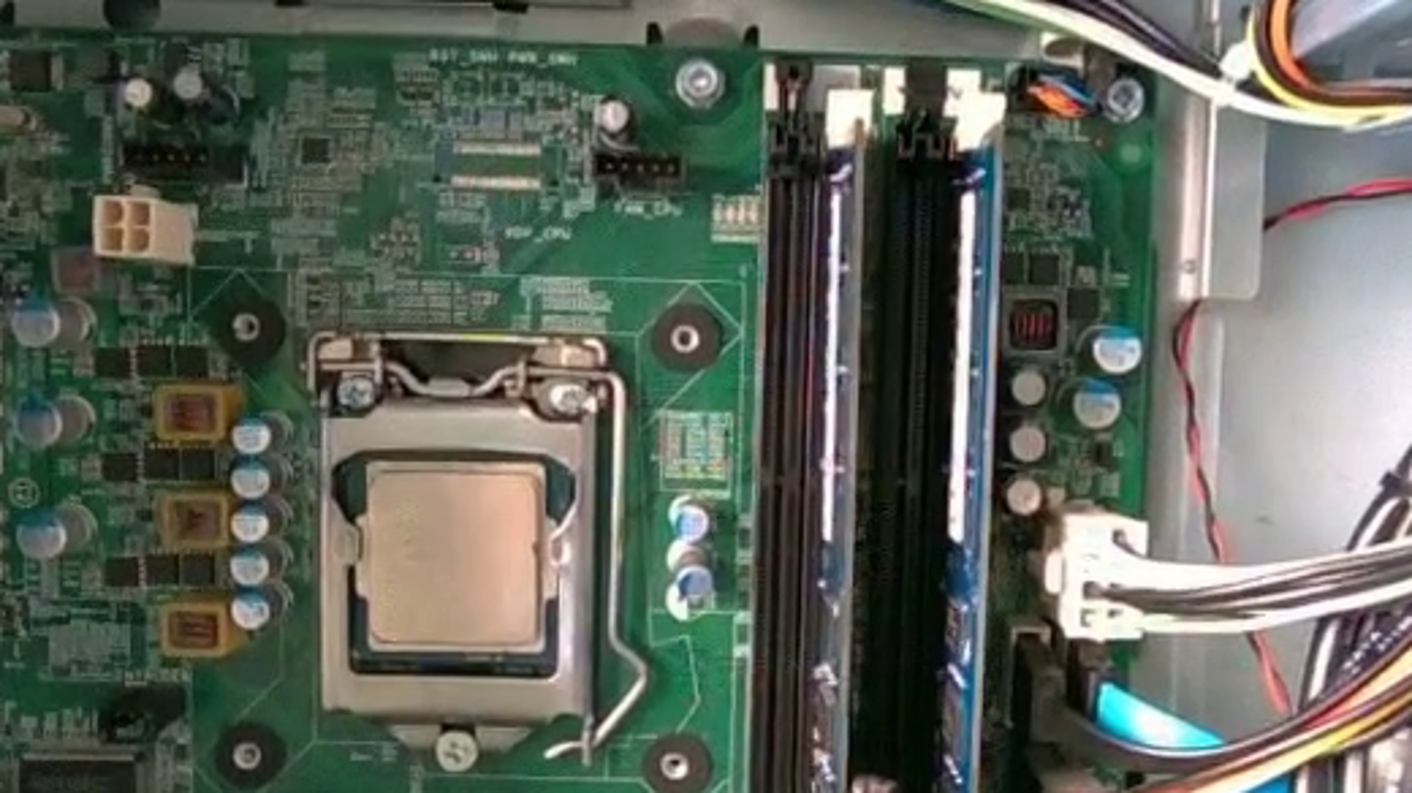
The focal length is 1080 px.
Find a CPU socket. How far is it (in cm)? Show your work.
Location: (468, 468)
Edges: (467, 338), (481, 748)
Span in pixels = √((481 − 467)² + (748 − 338)²) = 410 px
Actual span ≈ 7.1 cm
Distance from the camera = focal length × actual span / span in pixels = 1080 × 7.1 / 410 = 18.7 cm
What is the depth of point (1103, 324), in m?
0.186
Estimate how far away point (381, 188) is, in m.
0.183
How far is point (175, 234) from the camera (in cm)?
17.7
